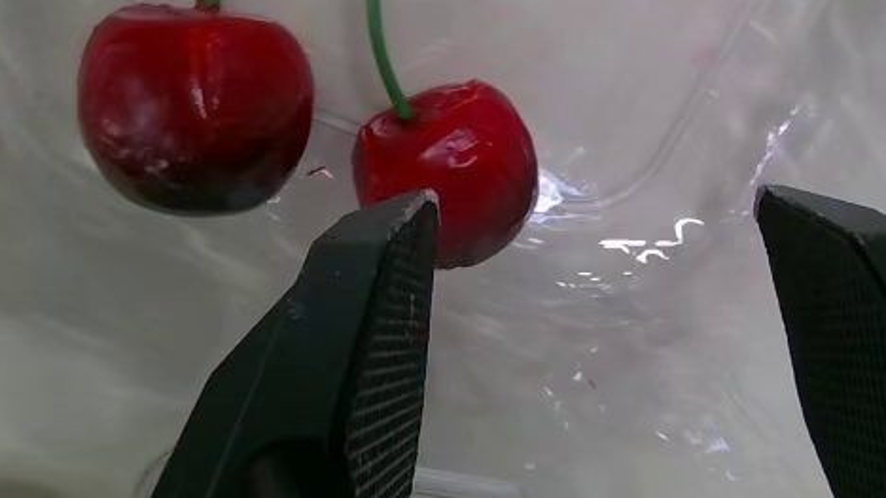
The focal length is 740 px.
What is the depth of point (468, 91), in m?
0.12
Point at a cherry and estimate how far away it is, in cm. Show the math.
Position in the image: (464, 144)
Edges: (410, 100), (488, 255)
Size in the image = sqrt((488 - 410)**2 + (255 - 100)**2) = 174 px
Real size ~ 2.9 cm
Distance from the camera = focal length * real size / size in the image = 740 * 2.9 / 174 = 12.3 cm
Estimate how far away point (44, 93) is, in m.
0.11
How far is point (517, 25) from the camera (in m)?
0.12
